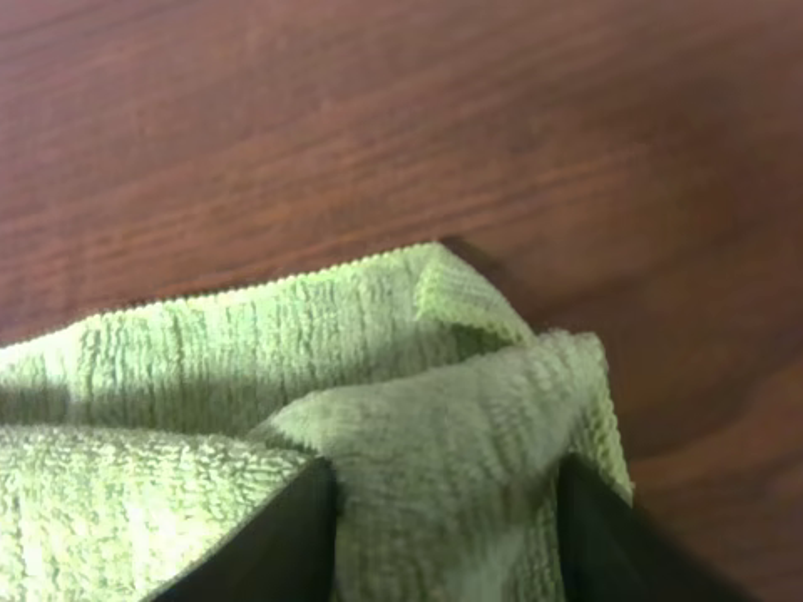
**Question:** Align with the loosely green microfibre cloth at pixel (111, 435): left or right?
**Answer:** Pretty sure it's left.

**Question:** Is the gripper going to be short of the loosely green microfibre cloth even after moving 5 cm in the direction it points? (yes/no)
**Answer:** no

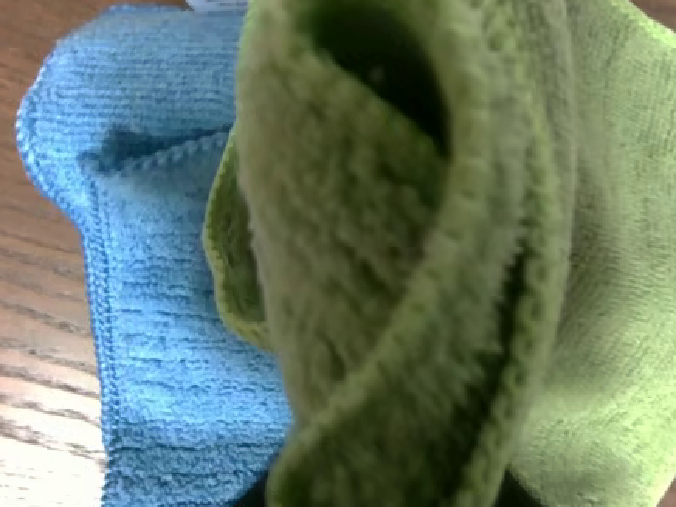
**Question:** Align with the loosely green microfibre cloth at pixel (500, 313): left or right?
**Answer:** Pretty sure it's right.

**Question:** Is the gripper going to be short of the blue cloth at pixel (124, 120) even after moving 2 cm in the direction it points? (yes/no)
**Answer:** yes

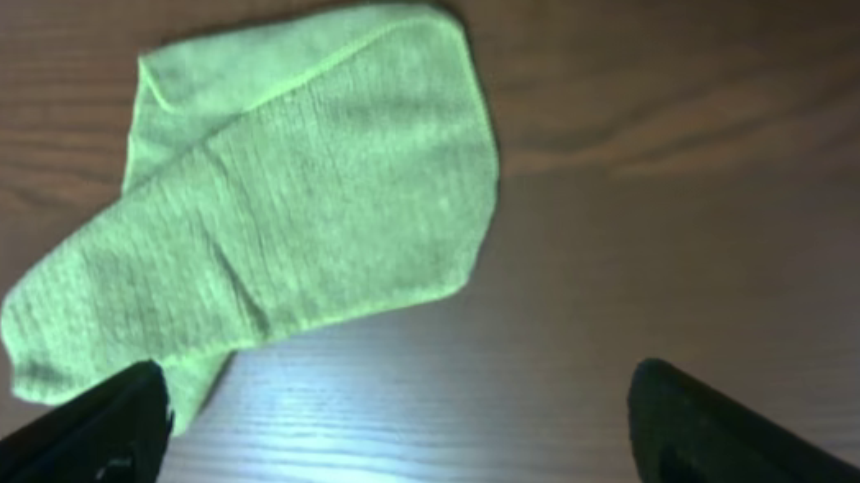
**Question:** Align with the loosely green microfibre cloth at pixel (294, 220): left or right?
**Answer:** Pretty sure it's left.

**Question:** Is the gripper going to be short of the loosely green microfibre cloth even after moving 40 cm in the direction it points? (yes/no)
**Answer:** no

